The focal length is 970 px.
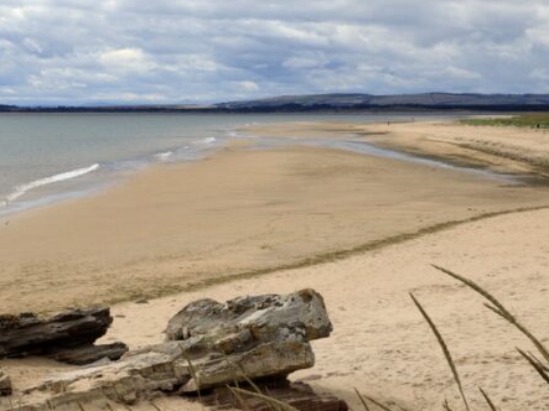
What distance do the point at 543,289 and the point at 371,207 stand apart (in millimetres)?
13423

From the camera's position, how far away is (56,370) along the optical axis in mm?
8476

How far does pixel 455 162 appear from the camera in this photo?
147 feet

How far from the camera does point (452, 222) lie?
2219cm

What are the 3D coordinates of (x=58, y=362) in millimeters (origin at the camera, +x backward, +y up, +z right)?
(-8816, -1457, -1993)

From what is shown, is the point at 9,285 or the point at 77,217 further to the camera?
the point at 77,217

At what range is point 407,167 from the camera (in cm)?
4154

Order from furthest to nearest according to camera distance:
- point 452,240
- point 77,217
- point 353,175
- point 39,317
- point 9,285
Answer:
point 353,175
point 77,217
point 452,240
point 9,285
point 39,317

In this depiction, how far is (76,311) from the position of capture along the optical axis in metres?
9.20

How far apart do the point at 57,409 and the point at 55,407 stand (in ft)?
0.07

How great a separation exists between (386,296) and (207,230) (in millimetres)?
9013

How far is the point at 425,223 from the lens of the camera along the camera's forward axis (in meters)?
22.1

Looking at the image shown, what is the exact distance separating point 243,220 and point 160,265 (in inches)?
250

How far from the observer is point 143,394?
7.31 meters

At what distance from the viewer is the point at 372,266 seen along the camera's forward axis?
15648 millimetres

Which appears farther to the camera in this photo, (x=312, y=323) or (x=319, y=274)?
(x=319, y=274)

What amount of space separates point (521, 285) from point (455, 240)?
5928mm

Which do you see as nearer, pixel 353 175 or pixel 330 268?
pixel 330 268

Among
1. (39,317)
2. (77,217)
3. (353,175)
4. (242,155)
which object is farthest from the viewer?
(242,155)

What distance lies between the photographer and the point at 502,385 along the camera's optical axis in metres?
7.95

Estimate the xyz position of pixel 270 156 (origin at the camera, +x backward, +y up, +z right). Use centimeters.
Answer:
(-5038, 253, -22)

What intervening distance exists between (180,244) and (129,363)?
11612mm

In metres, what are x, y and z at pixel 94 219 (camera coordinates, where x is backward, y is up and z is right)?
(-24.04, -0.36, -4.51)
